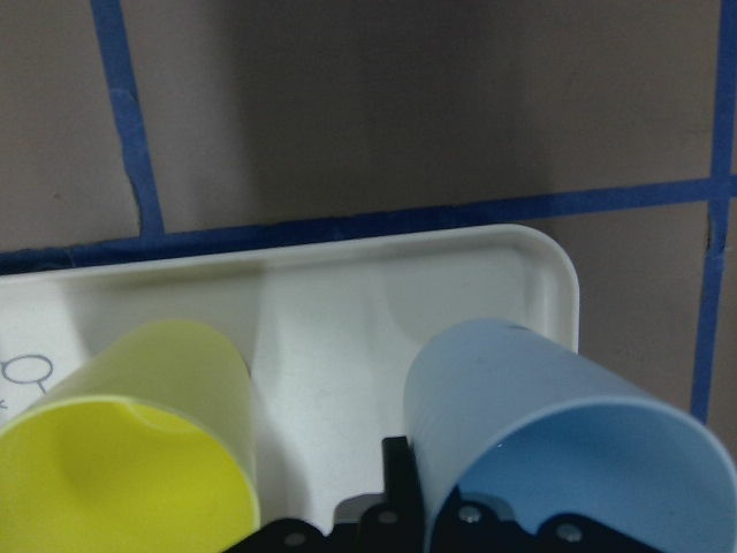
Depth reading at pixel x=20, y=135?
0.191 meters
Order pixel x=425, y=388 and pixel x=539, y=43 by distance to the camera: which is closest?
pixel x=425, y=388
From this vantage point, how far off is pixel x=699, y=365?
0.260 meters
Which is the more distant of pixel x=606, y=528 and pixel x=9, y=510?
pixel x=9, y=510
Straight-line distance, pixel x=539, y=43 to pixel x=370, y=55?
0.067 meters
